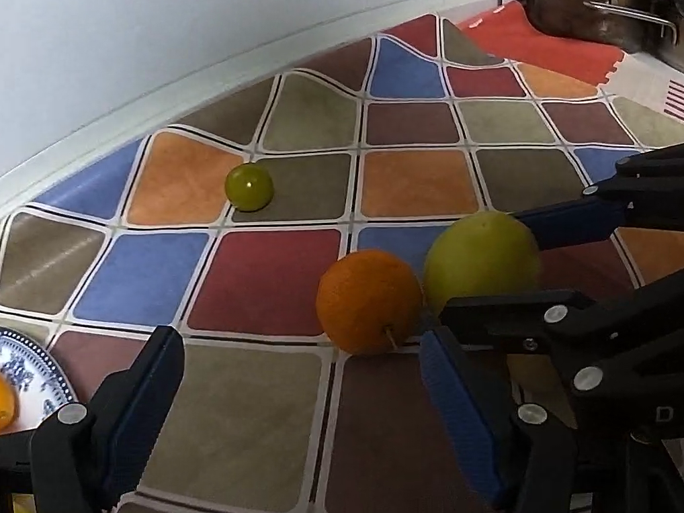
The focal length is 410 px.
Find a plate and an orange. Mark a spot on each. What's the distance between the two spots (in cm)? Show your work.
Plate: pixel (37, 360), depth ≈ 16.4 cm
Orange: pixel (368, 301), depth ≈ 14.1 cm
Offset across the image ≈ 15.7 cm
Depth offset = 16.4 - 14.1 = 2.3 cm
Straight-line distance = sqrt(offset across the image^2 + depth offset^2) = sqrt(15.7^2 + 2.3^2) = 15.9 cm
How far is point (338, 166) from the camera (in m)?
0.27
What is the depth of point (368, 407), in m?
0.14
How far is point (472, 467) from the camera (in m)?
0.07
